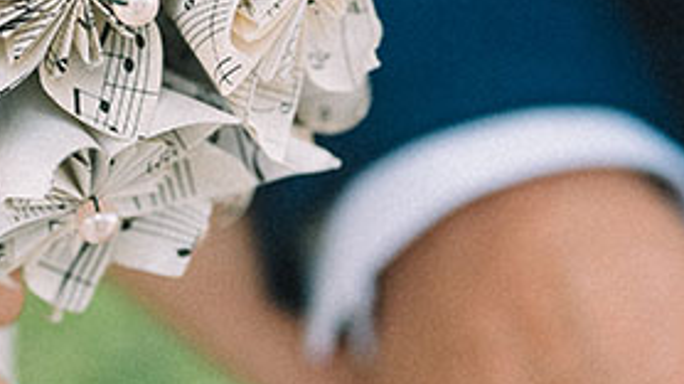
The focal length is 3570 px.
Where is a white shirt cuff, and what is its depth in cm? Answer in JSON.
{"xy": [461, 183], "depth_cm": 95.9}
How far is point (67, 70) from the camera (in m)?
0.721
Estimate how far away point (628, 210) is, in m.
0.943
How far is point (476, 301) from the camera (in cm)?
95.3
